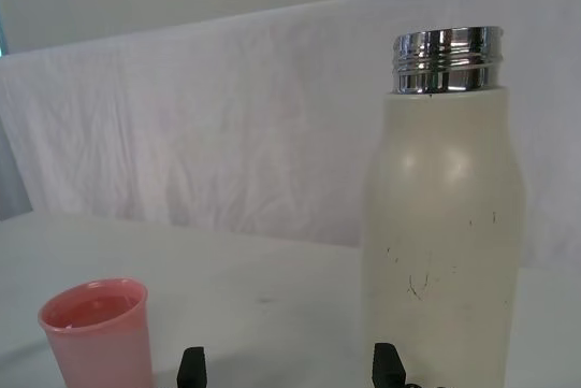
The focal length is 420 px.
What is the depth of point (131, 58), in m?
0.704
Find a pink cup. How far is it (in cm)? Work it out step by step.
Position in the image: (93, 346)
Endpoints: (56, 358), (149, 351)
Span in the image = √((149 − 56)² + (358 − 351)²) = 93 px
Actual span ≈ 5.7 cm
Distance from the camera = focal length × actual span ÷ span in the image = 420 × 5.7 ÷ 93 = 25.7 cm
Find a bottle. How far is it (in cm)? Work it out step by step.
Position in the image: (445, 192)
Endpoints: (362, 242), (519, 252)
Span in the image = √((519 − 362)² + (252 − 242)²) = 157 px
Actual span ≈ 6.3 cm
Distance from the camera = focal length × actual span ÷ span in the image = 420 × 6.3 ÷ 157 = 16.9 cm
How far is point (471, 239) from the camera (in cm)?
15.7
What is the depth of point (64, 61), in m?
0.779
